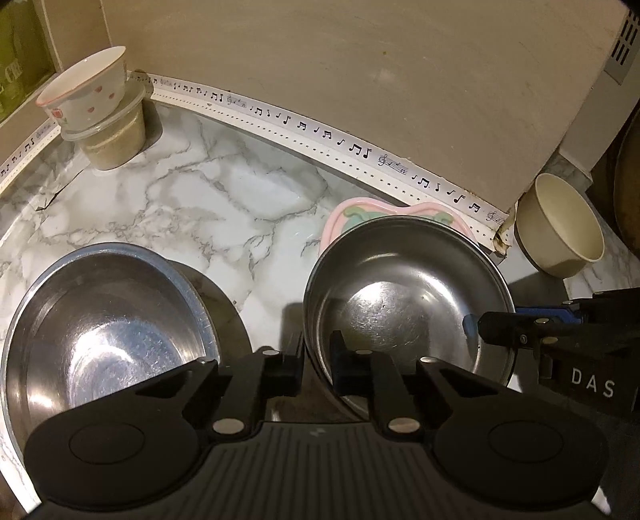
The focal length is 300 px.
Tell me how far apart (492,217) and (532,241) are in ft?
0.336

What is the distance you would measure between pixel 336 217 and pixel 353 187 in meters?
0.070

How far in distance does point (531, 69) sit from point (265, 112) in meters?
0.214

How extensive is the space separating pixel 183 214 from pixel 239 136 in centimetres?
9.1

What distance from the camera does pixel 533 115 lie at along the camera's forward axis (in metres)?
0.123

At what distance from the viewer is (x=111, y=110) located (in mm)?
228

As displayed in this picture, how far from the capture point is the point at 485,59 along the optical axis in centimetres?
11.6

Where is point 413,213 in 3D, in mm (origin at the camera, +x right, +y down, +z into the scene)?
(64, -35, 188)

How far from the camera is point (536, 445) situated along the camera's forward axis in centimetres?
4.2

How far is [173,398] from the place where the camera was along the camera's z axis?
0.068m

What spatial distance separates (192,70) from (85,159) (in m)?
0.204

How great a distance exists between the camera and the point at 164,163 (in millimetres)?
294

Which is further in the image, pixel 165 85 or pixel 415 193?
pixel 165 85

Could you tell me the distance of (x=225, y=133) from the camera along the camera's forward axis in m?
0.266

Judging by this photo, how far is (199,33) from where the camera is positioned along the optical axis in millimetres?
194

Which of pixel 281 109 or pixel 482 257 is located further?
pixel 281 109

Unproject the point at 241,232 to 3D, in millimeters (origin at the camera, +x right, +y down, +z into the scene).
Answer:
(-65, -30, 254)

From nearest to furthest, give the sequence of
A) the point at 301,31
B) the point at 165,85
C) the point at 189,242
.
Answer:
1. the point at 301,31
2. the point at 189,242
3. the point at 165,85

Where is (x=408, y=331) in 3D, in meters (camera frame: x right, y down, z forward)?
(0.057, 0.040, 0.177)

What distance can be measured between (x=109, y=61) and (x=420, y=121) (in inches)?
11.79

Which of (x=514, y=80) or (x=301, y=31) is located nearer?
(x=514, y=80)

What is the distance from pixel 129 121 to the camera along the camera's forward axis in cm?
25.9

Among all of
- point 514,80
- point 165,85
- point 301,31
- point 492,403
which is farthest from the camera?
point 165,85
